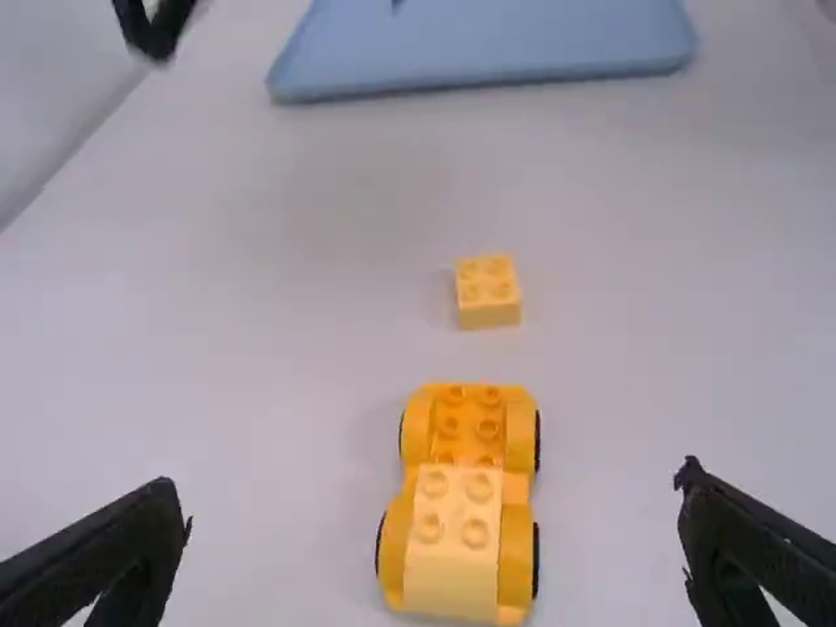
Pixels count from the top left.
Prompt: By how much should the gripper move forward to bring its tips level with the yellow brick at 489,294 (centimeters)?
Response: 17.8 cm

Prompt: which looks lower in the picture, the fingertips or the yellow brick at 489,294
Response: The fingertips

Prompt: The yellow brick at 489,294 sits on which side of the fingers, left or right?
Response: Right

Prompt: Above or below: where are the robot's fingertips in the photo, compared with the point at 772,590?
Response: Above

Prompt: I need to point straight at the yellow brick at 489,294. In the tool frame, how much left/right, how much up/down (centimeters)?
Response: Right 3.1 cm; down 3.5 cm

